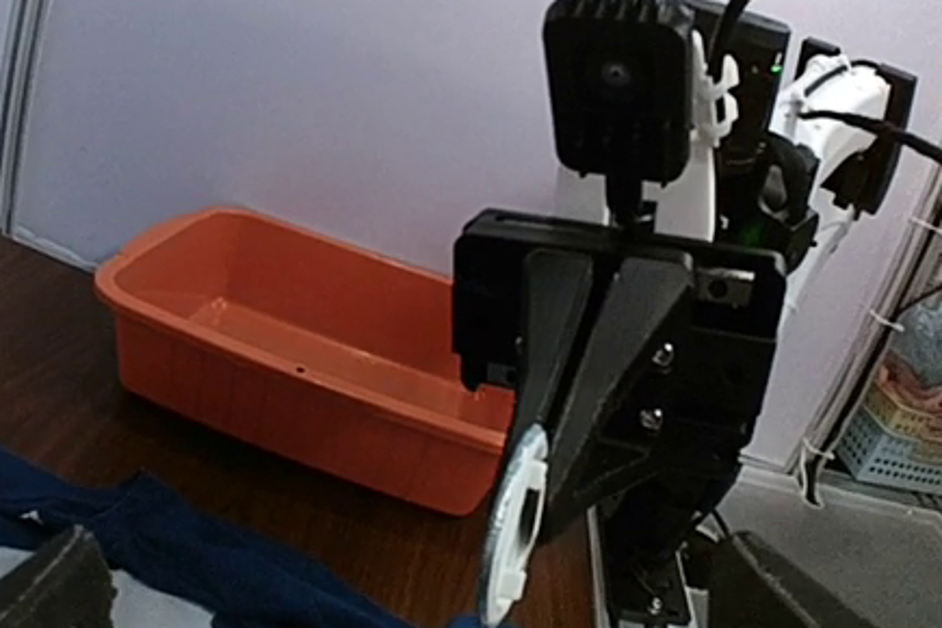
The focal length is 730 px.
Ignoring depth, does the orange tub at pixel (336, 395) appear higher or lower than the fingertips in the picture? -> Higher.
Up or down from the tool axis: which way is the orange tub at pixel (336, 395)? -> Down.
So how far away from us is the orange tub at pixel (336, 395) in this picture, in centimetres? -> Roughly 49.8 cm.
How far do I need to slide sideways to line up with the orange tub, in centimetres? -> Left by 5.0 cm.
